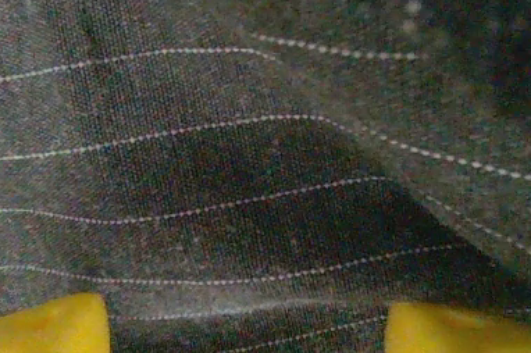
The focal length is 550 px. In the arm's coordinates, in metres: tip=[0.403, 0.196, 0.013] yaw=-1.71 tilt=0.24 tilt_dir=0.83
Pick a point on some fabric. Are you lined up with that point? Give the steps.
Fabric: pixel (220, 192)
Going straight down, the gripper lands at: (254, 310)
Error right in the image: about -0.006 m
Error up in the image: about 0.022 m
Image right, in the arm's axes = (cos(yaw), sin(yaw)) = (cos(-1.71), sin(-1.71)) = (-0.139, -0.990)
Image up, in the arm's axes = (-sin(yaw), cos(yaw)) = (0.990, -0.139)
Move = error right * image right + error up * image up = -0.006 * (-0.139, -0.990) + 0.022 * (0.990, -0.139) = (0.023, 0.003) m
New position = tip + move = (0.403, 0.196) + (0.023, 0.003) = (0.426, 0.199) m
Distance to move = sqrt(0.023^2 + 0.003^2) = 0.023 m
Lined up (within 0.02 m)? 0.023 >= 0.02, so no
